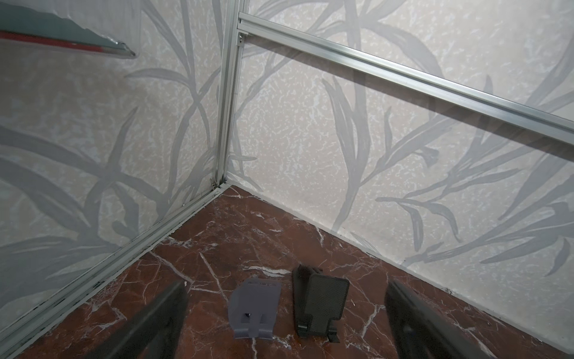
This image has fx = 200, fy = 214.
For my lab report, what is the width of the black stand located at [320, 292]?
0.089 m
